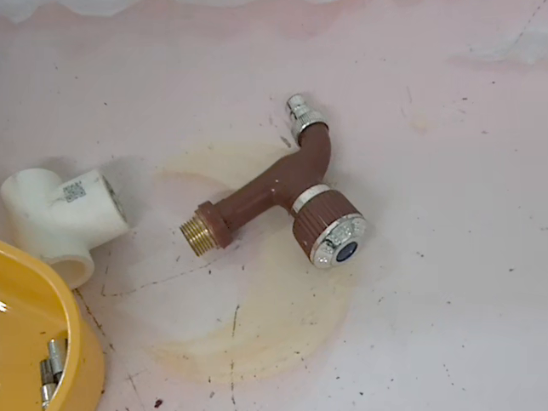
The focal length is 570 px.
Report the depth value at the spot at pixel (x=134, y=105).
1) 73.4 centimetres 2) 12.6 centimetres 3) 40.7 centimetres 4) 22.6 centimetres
3

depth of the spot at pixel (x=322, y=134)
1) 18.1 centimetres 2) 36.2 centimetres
2

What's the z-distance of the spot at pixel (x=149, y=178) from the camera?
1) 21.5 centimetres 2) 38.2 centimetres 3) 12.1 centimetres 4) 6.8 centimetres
2

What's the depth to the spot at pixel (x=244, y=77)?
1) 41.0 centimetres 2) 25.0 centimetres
1

